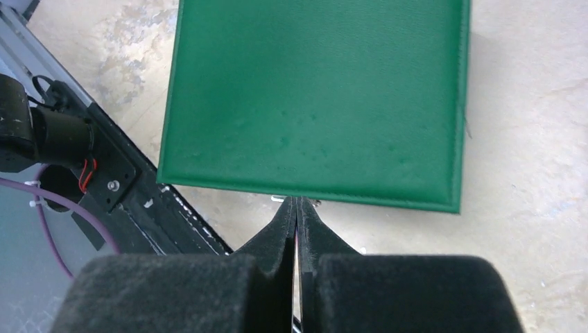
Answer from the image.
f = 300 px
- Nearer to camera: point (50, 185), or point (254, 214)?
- Point (254, 214)
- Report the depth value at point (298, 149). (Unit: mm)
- Roughly 213 mm
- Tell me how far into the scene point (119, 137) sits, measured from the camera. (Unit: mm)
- Roughly 380 mm
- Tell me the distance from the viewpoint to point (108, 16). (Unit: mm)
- Roughly 403 mm
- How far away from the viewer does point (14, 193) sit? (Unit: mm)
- Roughly 426 mm
